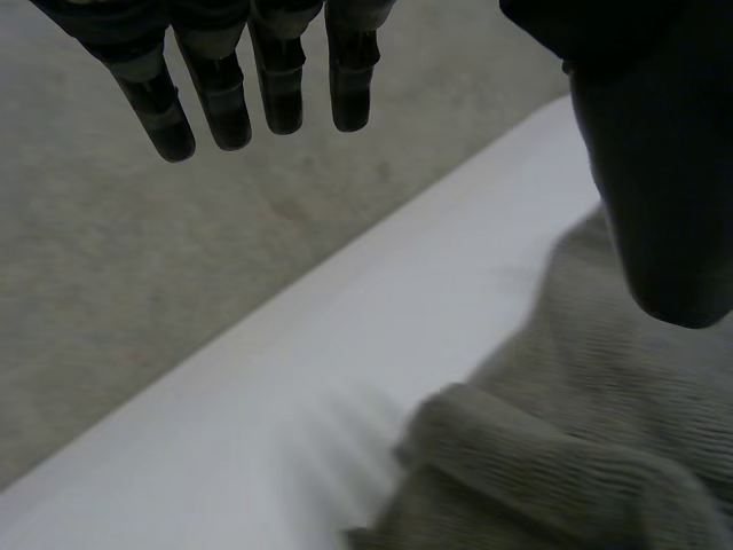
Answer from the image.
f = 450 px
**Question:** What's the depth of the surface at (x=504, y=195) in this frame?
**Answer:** The camera is 62.3 cm from the surface at (x=504, y=195).

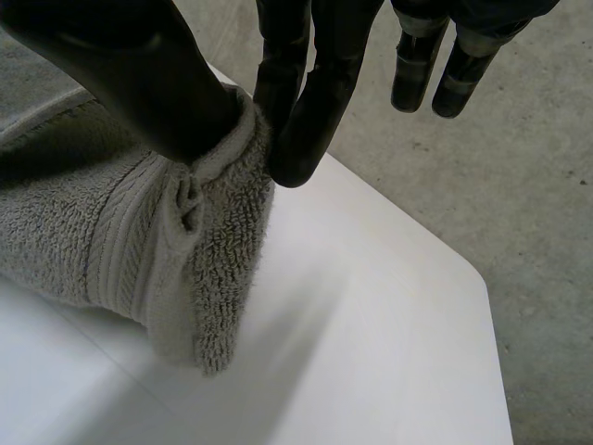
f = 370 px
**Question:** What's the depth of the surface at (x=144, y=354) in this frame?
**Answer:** The camera is 22.1 cm from the surface at (x=144, y=354).

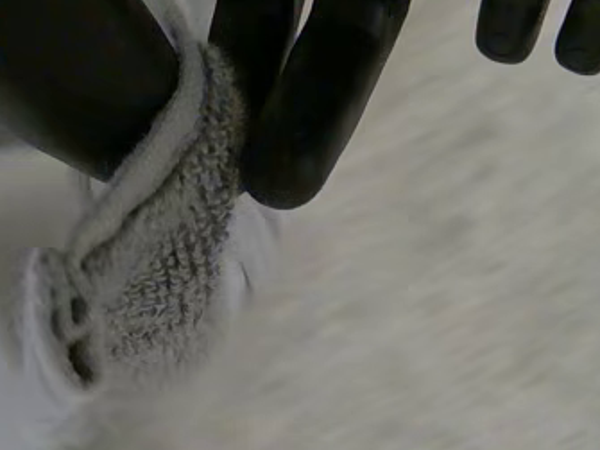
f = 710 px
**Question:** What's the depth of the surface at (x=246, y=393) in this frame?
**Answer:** The camera is 60.1 cm from the surface at (x=246, y=393).

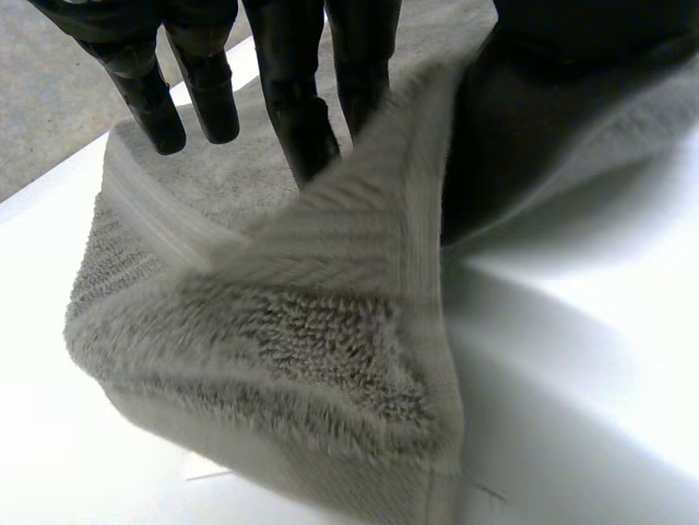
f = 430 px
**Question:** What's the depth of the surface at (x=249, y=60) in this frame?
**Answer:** The camera is 57.8 cm from the surface at (x=249, y=60).

